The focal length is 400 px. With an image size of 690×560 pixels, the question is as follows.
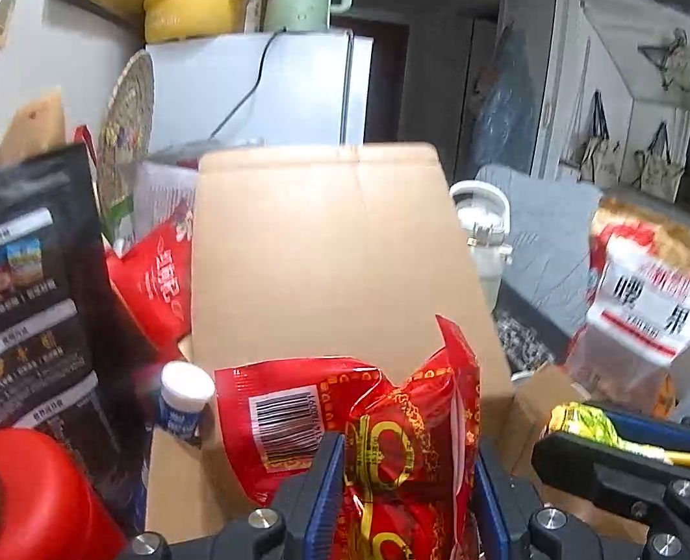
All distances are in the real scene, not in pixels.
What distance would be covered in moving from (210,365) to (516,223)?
2.249 ft

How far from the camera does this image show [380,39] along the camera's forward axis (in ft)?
10.536

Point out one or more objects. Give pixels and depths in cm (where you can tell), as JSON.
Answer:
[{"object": "red lid", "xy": [27, 516]}, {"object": "open cardboard box", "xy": [333, 243], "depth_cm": 31.1}, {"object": "black pouch", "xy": [8, 289]}, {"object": "lollipop", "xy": [587, 422], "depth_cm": 10.4}, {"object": "red snack packet", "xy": [410, 472], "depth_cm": 9.3}]

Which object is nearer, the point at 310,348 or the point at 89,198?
the point at 89,198

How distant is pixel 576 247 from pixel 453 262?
0.428 metres

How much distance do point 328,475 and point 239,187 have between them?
0.280 meters

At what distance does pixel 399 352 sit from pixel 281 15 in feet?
2.711

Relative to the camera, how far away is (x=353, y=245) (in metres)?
0.313

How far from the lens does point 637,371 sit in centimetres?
27.6

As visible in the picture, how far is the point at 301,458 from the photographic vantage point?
0.121 m

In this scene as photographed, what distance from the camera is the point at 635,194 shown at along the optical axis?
181.9cm

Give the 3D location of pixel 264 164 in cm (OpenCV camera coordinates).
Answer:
(-7.3, -10.4, 34.4)

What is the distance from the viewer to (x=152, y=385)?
24.2cm

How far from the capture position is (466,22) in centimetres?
258.6

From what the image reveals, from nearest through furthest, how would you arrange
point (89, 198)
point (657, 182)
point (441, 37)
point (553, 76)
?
point (89, 198)
point (553, 76)
point (657, 182)
point (441, 37)

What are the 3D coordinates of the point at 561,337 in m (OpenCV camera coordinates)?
(0.322, 0.080, 0.528)

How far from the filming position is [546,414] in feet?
0.806

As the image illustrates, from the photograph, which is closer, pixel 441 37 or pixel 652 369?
pixel 652 369
